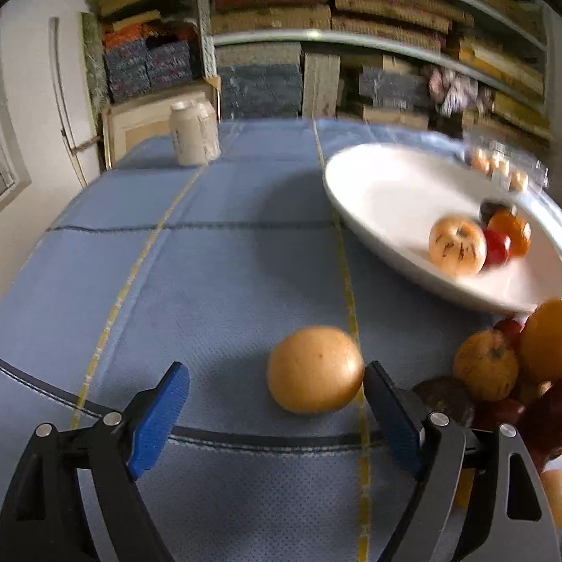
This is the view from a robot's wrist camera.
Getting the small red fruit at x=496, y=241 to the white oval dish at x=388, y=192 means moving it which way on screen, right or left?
left
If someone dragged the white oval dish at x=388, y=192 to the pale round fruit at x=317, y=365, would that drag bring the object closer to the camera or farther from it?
closer
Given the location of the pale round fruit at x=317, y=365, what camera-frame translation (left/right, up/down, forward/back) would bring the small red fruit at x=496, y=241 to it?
15.6 cm left; 7.1 cm down; 4.8 cm back
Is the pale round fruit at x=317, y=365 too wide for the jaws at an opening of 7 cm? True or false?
false
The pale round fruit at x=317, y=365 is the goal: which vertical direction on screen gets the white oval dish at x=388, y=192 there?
down
